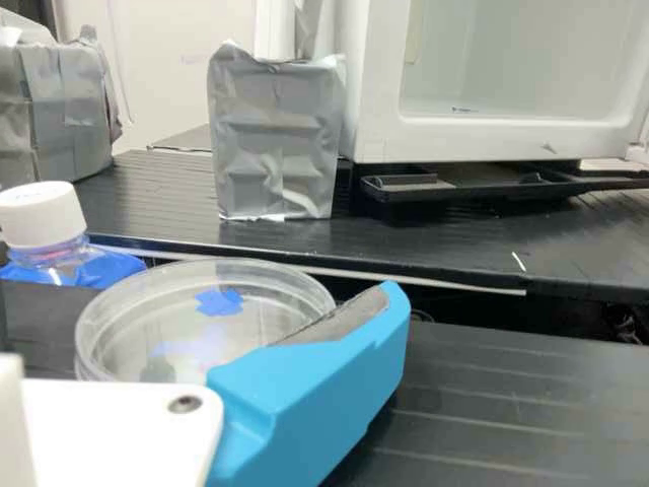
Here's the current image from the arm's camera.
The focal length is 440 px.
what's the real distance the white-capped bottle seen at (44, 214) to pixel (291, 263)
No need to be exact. Somewhere around 14 centimetres.
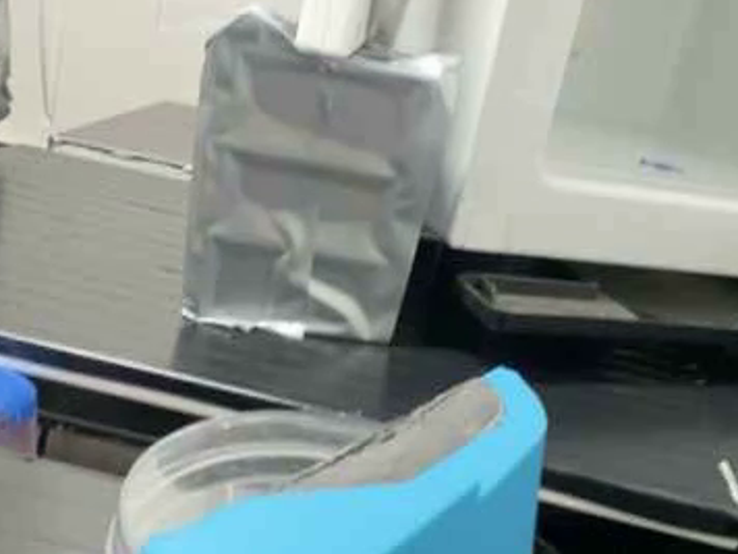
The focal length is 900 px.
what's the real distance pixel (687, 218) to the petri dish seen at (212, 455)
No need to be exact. Somewhere around 28 centimetres.
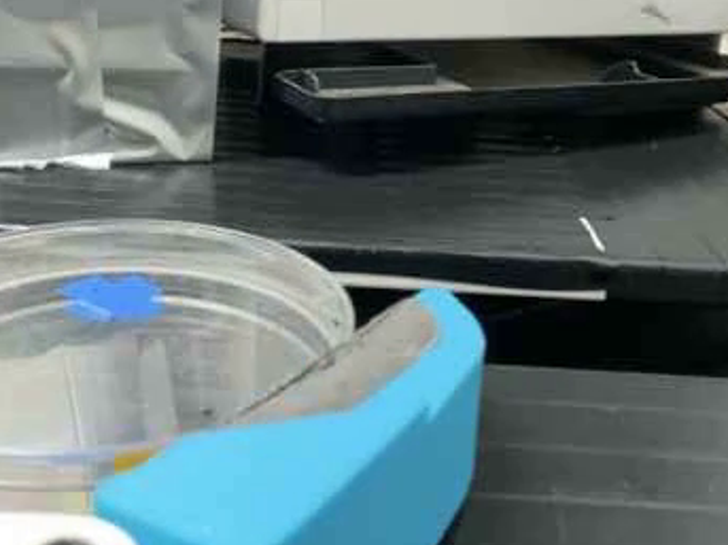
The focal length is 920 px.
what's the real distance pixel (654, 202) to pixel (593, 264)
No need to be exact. Somewhere around 7 centimetres.
